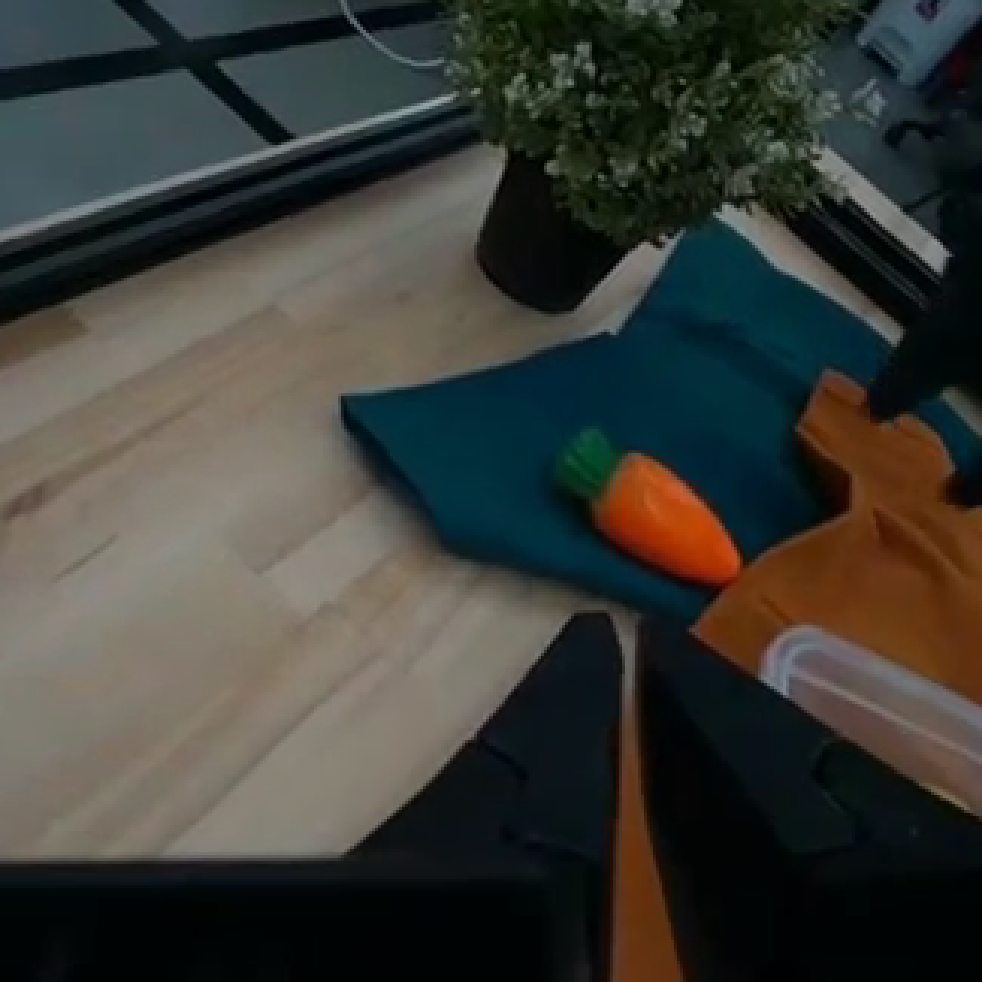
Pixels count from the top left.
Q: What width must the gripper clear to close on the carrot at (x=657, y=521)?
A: 3.7 cm.
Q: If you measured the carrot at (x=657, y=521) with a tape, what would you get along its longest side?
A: 9.0 cm.
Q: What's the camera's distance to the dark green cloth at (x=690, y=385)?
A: 52.1 cm.
